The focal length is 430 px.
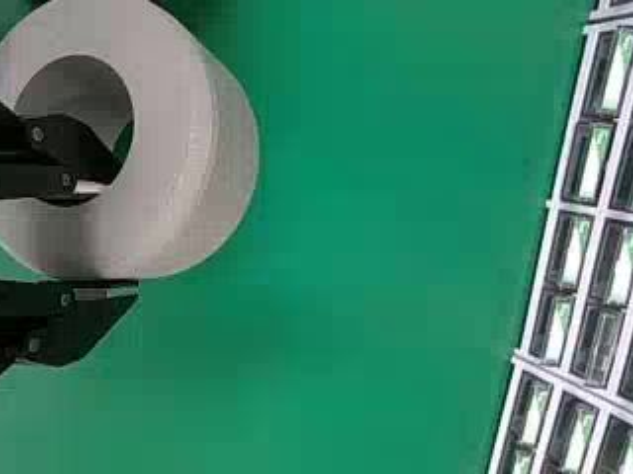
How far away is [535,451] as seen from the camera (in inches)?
17.01

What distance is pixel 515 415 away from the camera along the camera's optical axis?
45.2 cm

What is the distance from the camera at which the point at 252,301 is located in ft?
0.900

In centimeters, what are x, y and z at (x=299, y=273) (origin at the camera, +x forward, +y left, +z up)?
(28.8, 1.1, -2.5)

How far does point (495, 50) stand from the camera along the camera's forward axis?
33.8 centimetres

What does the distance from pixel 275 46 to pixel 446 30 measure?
5.42 inches

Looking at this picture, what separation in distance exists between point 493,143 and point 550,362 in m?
0.229

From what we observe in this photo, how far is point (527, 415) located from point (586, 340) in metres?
0.105

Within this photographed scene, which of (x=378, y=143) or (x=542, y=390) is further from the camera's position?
(x=542, y=390)

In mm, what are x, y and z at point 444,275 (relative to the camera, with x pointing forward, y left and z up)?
(366, -109, -33)

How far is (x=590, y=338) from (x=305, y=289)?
284 mm

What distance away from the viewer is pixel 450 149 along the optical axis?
1.100 ft

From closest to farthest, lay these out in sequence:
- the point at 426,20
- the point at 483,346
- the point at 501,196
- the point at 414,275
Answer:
the point at 426,20, the point at 414,275, the point at 501,196, the point at 483,346

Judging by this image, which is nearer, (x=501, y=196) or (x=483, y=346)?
(x=501, y=196)

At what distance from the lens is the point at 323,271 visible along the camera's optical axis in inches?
11.71

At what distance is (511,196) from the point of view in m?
0.393

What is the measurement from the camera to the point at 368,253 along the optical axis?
1.035 feet

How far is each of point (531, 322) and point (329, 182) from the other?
29.2 centimetres

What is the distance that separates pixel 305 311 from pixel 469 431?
276mm

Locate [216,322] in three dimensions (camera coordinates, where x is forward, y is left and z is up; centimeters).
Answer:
(26.6, 6.2, -5.4)

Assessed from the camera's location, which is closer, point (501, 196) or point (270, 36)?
point (270, 36)

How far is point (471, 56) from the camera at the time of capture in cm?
32.6

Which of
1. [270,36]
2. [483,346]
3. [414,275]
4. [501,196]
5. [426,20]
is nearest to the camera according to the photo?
[270,36]
